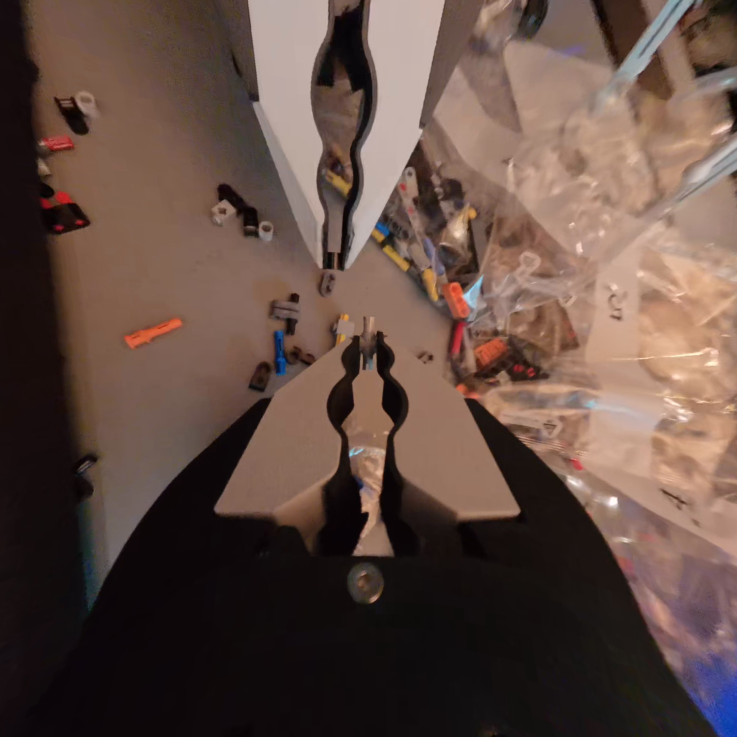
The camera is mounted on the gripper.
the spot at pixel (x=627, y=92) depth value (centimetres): 30.0
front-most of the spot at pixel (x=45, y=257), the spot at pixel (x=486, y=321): spot at pixel (x=45, y=257)
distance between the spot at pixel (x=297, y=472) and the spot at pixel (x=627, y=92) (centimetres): 45.7
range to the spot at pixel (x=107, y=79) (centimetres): 16.4
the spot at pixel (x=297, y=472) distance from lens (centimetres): 7.2
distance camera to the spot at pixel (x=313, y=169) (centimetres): 12.2
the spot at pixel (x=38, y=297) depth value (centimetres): 12.9
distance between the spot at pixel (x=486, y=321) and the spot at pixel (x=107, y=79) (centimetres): 25.1
